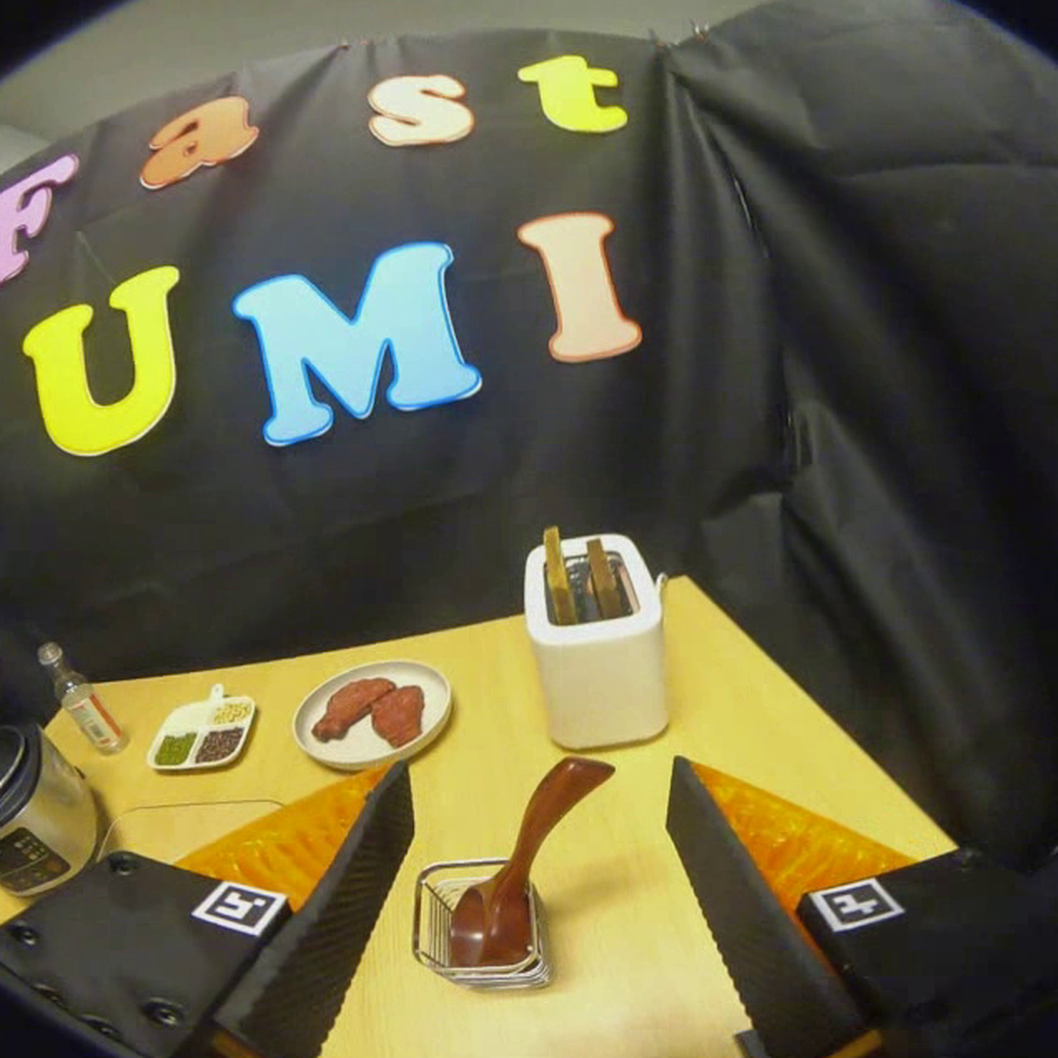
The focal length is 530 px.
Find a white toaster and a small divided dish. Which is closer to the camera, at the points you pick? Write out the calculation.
White toaster: at (599, 637), depth ≈ 45.7 cm
Small divided dish: at (203, 732), depth ≈ 59.1 cm
Comparison: 45.7 < 59.1
Closer to the camera: white toaster
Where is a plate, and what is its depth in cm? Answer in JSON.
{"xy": [323, 751], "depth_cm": 55.2}
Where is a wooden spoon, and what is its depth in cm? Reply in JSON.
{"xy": [519, 870], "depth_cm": 26.6}
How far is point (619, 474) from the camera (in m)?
0.983
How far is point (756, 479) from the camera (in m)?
0.999
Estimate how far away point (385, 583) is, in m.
0.917
